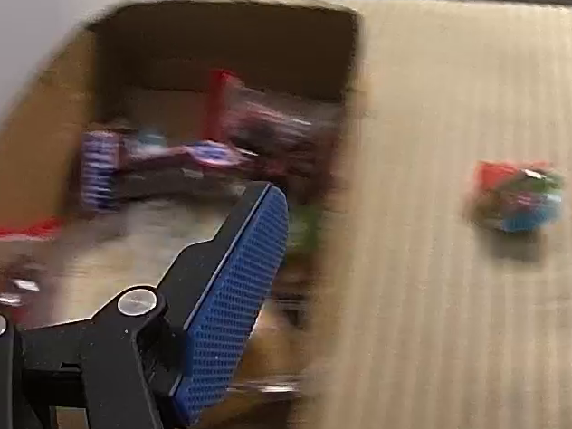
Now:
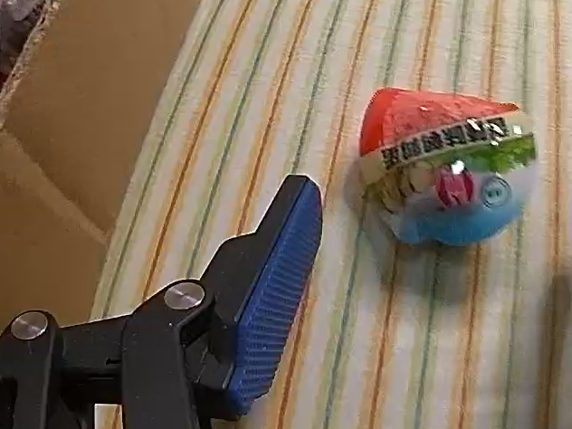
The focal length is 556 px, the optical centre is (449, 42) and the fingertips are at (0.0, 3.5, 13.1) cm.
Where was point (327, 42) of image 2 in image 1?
[444, 143]
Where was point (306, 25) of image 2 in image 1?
[433, 137]
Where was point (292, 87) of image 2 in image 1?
[432, 168]
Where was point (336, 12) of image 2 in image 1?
[447, 127]
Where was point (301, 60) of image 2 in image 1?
[434, 154]
